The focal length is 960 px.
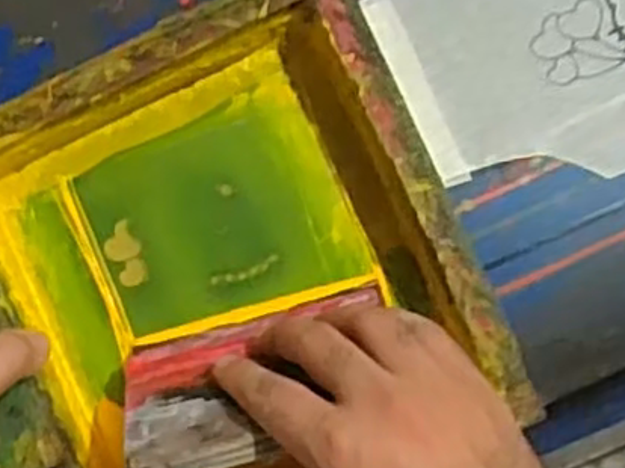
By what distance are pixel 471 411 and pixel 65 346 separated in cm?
22.5

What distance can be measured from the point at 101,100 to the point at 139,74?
0.072 feet

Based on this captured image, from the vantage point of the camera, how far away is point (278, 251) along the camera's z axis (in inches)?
19.41

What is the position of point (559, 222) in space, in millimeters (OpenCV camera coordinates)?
(124, -5, 499)

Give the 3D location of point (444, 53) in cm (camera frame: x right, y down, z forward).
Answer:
(6.7, -9.1, 50.6)

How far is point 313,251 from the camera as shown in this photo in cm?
49.3

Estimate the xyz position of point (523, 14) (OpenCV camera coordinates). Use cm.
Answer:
(10.6, -11.0, 50.8)

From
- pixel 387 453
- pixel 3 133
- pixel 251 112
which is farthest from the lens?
pixel 251 112

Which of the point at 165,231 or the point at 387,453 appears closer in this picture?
the point at 387,453

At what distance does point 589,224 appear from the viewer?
19.70 inches

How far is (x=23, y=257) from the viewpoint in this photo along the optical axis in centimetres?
49.1

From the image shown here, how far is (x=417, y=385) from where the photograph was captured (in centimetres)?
36.7

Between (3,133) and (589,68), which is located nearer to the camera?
(3,133)

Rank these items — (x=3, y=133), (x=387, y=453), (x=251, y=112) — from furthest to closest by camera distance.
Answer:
(x=251, y=112) > (x=3, y=133) > (x=387, y=453)

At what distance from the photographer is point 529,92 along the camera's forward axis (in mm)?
503

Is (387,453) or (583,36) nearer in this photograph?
(387,453)

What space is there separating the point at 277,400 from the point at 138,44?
193 mm

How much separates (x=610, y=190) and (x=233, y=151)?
0.627 feet

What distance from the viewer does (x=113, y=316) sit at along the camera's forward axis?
491 mm

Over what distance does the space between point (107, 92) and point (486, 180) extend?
0.195 metres

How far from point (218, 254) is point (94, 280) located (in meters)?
0.066

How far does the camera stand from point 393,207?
490mm

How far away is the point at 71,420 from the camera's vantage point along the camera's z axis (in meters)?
0.459
